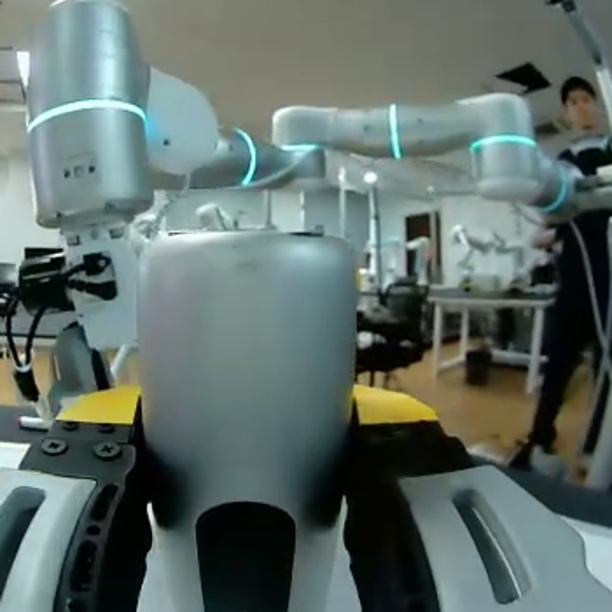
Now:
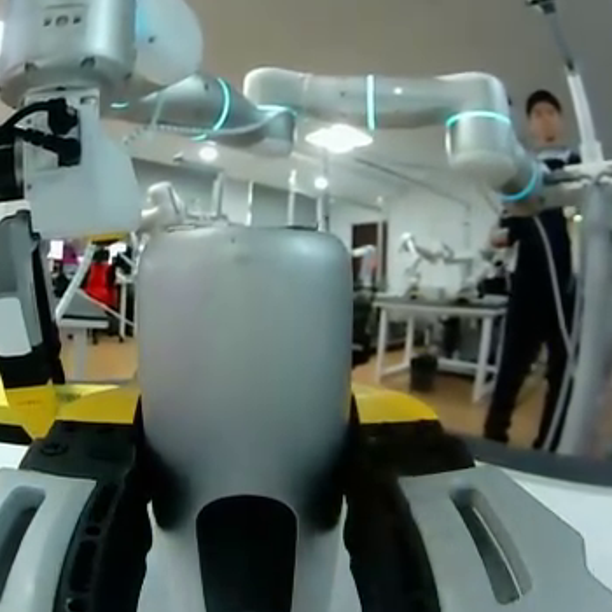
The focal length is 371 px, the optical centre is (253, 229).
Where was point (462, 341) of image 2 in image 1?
[516, 332]
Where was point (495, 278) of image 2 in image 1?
[547, 266]
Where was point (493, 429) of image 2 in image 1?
[541, 422]
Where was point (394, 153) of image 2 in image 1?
hidden
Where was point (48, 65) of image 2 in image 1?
[75, 213]
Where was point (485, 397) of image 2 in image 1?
[536, 390]
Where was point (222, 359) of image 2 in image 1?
moved
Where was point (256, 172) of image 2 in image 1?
hidden
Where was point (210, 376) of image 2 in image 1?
moved
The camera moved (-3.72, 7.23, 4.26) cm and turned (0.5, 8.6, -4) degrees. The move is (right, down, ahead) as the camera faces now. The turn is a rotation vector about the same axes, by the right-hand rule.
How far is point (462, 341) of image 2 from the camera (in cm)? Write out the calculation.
Same point in image 1: (516, 332)
Lens distortion: too large to triangulate
Depth by eye ≈ 325.3 cm
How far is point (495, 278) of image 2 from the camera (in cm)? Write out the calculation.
Same point in image 1: (547, 266)
Lens distortion: too large to triangulate
Depth by eye ≈ 297.5 cm
